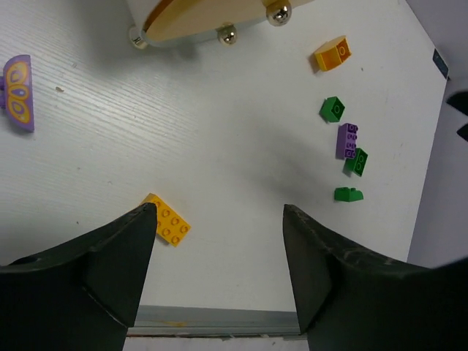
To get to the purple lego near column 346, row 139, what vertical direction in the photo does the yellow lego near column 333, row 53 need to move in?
down
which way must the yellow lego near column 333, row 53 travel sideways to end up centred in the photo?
left
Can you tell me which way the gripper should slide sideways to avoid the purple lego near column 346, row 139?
left
